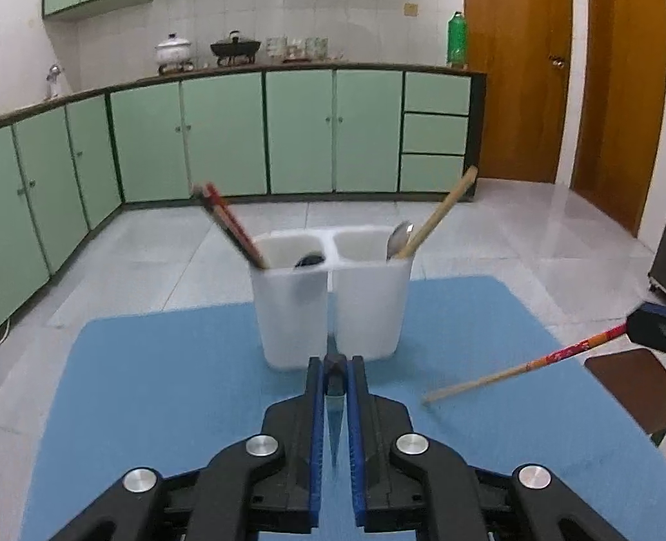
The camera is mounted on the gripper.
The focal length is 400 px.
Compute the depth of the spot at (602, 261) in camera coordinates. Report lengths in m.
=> Maybe 1.65m.
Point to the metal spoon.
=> (399, 239)
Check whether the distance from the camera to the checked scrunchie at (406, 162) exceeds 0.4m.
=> I don't see the checked scrunchie anywhere in the frame.
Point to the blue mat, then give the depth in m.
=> (180, 408), 0.34m
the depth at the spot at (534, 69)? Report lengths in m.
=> The spot at (534, 69) sits about 2.29m away.
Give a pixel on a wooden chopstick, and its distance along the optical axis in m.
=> (438, 214), 0.32m
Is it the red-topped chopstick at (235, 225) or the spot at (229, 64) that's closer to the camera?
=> The red-topped chopstick at (235, 225), it seems.
